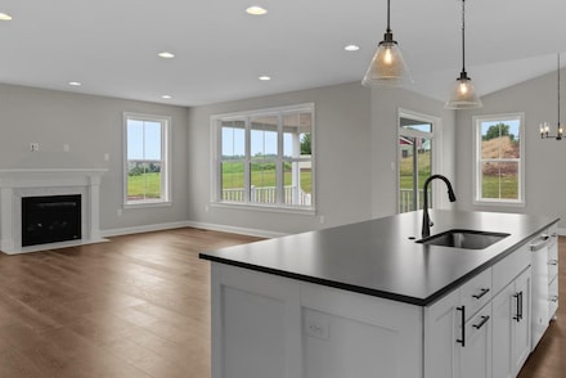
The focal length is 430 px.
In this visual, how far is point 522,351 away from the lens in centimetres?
250

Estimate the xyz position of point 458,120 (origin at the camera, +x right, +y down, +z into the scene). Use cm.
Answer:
(370, -145, 863)

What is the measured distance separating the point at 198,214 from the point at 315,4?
6.35 metres

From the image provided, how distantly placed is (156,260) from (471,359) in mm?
4879

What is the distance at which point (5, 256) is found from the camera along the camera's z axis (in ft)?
21.3

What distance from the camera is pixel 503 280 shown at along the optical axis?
2095mm

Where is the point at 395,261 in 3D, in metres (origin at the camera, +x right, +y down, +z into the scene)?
(0.50, 0.32, 1.86)

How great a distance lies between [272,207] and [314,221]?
0.97 metres

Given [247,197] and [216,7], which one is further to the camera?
[247,197]

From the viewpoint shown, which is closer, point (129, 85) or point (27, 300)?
point (27, 300)

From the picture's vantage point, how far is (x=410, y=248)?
214 centimetres

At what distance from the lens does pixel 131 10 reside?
141 inches

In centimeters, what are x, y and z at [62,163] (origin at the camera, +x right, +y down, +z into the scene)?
(-357, -43, 748)

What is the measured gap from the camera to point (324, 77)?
598 centimetres

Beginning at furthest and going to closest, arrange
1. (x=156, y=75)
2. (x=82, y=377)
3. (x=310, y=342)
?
(x=156, y=75)
(x=82, y=377)
(x=310, y=342)

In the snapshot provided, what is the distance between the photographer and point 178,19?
12.3 ft

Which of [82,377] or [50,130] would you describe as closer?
[82,377]

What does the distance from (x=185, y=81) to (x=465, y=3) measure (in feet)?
14.2

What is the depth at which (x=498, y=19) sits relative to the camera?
3.45 meters

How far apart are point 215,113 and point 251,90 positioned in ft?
5.34

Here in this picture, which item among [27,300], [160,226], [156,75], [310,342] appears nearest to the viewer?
[310,342]

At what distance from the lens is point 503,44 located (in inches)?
164

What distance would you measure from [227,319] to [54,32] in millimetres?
3547
